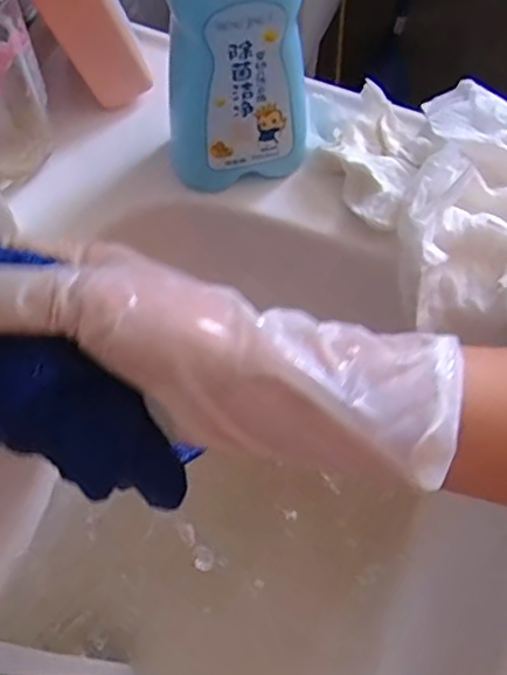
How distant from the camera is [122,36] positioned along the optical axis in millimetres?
405

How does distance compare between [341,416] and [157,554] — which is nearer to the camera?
[341,416]

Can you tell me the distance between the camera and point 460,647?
1.278 feet

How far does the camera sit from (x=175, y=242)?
1.426ft

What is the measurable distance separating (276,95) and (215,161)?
0.058 m

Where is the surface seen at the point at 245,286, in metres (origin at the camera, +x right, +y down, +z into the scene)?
(-0.005, -0.034, 0.441)

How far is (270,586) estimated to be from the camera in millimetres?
425

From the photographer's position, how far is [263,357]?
0.234 meters

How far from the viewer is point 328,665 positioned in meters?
0.409

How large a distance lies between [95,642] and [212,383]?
0.257 m

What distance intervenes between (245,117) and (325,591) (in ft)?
0.948

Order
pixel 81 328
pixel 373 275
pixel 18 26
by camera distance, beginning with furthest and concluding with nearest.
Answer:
pixel 373 275, pixel 18 26, pixel 81 328

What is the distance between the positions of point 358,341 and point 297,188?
20.2 cm

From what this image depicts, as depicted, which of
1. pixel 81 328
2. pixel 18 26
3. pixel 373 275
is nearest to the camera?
pixel 81 328

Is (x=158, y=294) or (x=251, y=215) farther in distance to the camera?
(x=251, y=215)

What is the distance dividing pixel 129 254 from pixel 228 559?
0.780 feet

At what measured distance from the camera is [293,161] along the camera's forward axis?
421 millimetres

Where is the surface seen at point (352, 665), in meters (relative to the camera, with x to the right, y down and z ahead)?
(0.059, 0.195, 0.407)

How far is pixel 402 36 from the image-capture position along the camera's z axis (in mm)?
1320

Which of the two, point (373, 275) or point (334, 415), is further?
point (373, 275)

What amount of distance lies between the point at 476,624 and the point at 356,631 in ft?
0.231

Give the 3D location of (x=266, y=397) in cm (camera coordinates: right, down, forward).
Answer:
(0.5, 2.1, 24.0)

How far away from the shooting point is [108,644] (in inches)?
16.32
